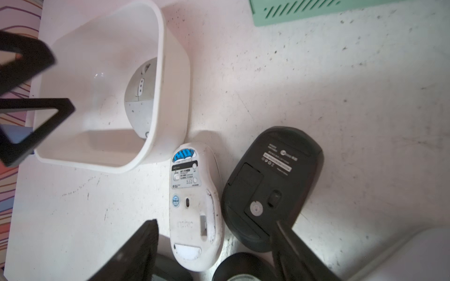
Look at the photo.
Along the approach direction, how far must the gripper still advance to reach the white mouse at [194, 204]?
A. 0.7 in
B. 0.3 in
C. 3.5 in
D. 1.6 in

D

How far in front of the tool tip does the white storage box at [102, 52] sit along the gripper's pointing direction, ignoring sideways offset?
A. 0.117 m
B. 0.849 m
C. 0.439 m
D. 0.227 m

D

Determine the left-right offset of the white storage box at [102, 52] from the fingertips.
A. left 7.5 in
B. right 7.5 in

A

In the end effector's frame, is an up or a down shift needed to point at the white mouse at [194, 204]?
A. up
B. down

B

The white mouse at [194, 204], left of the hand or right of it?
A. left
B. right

A

